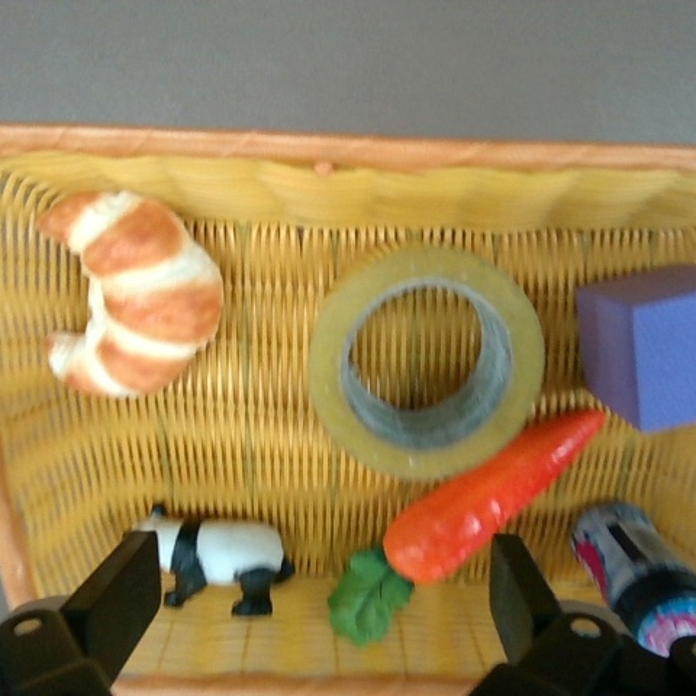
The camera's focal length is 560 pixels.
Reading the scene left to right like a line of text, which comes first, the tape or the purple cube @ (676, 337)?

the tape

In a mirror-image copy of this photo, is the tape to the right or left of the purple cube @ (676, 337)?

right

